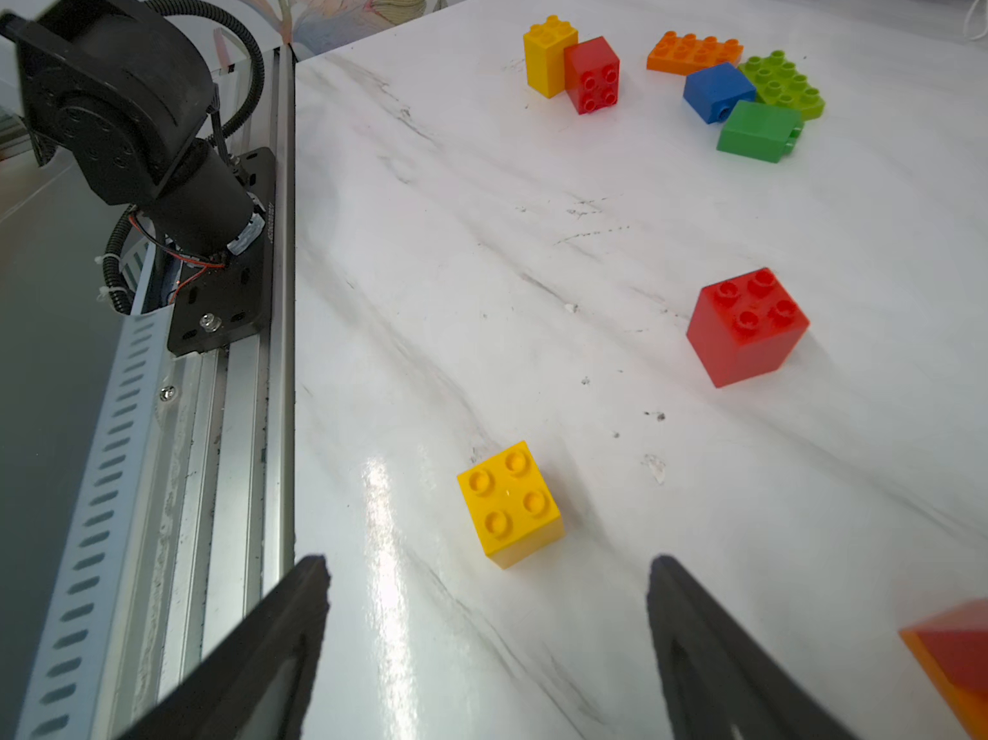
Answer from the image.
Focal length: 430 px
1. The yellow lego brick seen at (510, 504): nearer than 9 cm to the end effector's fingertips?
yes
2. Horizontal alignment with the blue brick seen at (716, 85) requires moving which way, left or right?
right
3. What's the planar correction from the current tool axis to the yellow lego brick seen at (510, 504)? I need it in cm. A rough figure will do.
right: 1 / down: 4
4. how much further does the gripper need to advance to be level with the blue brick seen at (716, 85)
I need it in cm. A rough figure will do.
28
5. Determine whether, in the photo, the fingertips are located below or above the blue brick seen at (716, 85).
below
